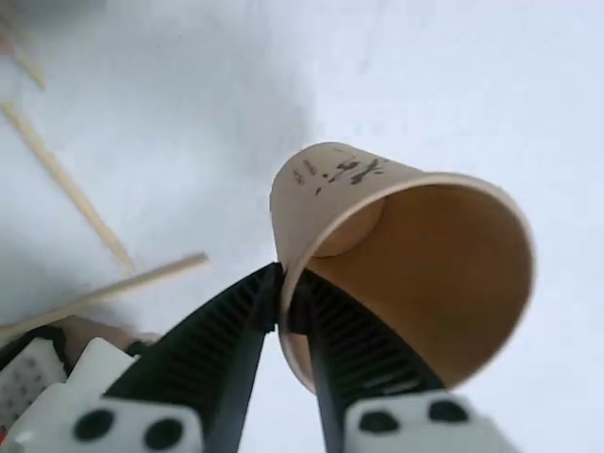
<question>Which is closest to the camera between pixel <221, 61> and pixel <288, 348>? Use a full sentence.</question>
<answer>Of pixel <221, 61> and pixel <288, 348>, the lower depth value goes to pixel <288, 348>.</answer>
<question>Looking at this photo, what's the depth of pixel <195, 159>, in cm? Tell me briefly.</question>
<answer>The depth at pixel <195, 159> is 22.8 cm.</answer>
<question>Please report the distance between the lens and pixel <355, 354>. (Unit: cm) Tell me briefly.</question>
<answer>Looking through the camera, pixel <355, 354> is about 9.7 cm away.</answer>
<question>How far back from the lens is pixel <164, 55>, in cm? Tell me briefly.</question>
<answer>Pixel <164, 55> lies at roughly 21.4 cm from the camera.</answer>
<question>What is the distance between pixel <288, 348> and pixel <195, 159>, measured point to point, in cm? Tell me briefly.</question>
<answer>Straight-line distance, pixel <288, 348> to pixel <195, 159>: 13.6 cm.</answer>
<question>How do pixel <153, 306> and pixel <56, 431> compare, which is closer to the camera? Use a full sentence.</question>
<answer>Of the two, pixel <153, 306> and pixel <56, 431>, the one nearest the camera is pixel <56, 431>.</answer>
